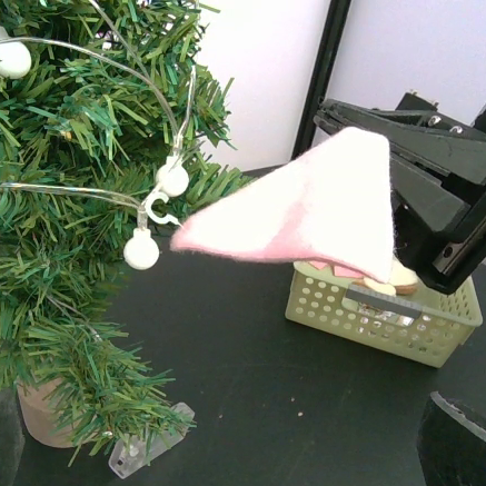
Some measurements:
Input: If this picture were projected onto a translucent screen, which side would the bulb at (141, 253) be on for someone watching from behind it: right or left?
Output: right
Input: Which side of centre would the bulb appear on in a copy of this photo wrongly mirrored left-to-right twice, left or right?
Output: left
